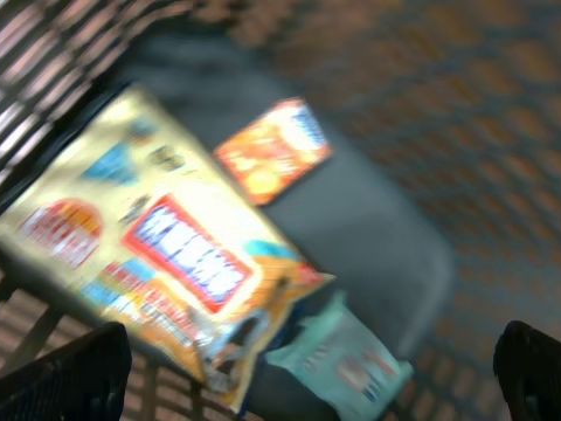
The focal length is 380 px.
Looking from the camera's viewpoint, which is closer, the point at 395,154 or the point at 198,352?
the point at 198,352

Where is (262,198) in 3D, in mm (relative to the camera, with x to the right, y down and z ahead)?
(-13, -9, 289)

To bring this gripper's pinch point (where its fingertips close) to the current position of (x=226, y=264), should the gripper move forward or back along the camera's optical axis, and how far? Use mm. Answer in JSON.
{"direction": "forward", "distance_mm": 177}

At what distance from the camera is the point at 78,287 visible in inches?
9.65

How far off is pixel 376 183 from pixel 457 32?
18.1 centimetres

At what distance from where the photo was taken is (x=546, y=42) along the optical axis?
15.4 cm

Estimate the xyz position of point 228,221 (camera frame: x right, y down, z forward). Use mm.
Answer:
(-36, 8, 272)

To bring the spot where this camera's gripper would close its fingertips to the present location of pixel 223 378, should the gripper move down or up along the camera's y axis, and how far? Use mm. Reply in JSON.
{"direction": "down", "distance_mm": 87}

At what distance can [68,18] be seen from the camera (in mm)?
197

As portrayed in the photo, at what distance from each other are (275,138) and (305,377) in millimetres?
193

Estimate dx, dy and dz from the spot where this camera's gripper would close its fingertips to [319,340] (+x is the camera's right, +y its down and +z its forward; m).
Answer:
(0.026, 0.072, 0.212)

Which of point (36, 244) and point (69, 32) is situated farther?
point (36, 244)

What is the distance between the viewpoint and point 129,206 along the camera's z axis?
0.25 meters

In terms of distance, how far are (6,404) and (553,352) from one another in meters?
0.10

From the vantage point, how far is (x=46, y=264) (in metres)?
0.24

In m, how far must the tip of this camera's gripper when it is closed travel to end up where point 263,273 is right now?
0.18

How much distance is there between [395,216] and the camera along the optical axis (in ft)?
1.17

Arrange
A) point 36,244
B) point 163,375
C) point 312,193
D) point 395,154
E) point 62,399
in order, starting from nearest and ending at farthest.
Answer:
point 62,399 < point 36,244 < point 163,375 < point 395,154 < point 312,193

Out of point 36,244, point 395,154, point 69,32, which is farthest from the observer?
point 395,154

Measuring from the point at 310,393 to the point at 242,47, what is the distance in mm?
289

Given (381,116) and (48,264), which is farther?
(381,116)

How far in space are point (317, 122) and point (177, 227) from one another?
0.481ft

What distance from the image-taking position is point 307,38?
0.804 feet

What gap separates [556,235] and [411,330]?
0.16m

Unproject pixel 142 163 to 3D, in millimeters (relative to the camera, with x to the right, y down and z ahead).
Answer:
(-90, -31, 255)

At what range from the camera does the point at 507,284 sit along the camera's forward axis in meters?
0.32

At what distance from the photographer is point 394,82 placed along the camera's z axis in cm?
23.2
